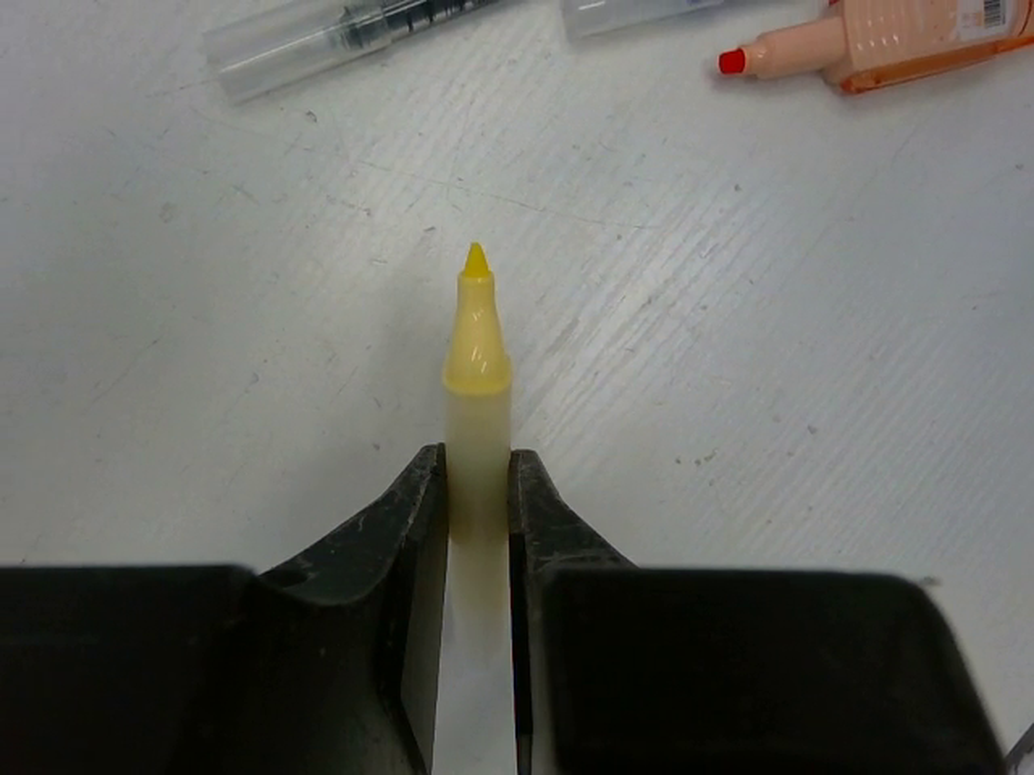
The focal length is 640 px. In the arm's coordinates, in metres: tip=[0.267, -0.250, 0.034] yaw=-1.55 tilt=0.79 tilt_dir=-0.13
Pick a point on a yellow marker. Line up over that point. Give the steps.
Yellow marker: at (475, 375)
Where the gripper would land: (482, 464)
Gap right in the image ≈ -0.004 m
Gap up in the image ≈ 0.023 m
Image right, in the arm's axes = (cos(yaw), sin(yaw)) = (cos(-1.55), sin(-1.55)) = (0.021, -1.000)
Image up, in the arm's axes = (-sin(yaw), cos(yaw)) = (1.000, 0.021)
Move = gap right × image right + gap up × image up = -0.004 × (0.021, -1.000) + 0.023 × (1.000, 0.021) = (0.023, 0.004) m
Target = tip + move = (0.267, -0.250) + (0.023, 0.004) = (0.290, -0.246) m
Length of the move = √(0.023² + 0.004²) = 0.023 m
Already lined up (within 0.02 m)? 0.023 ≥ 0.02, so no
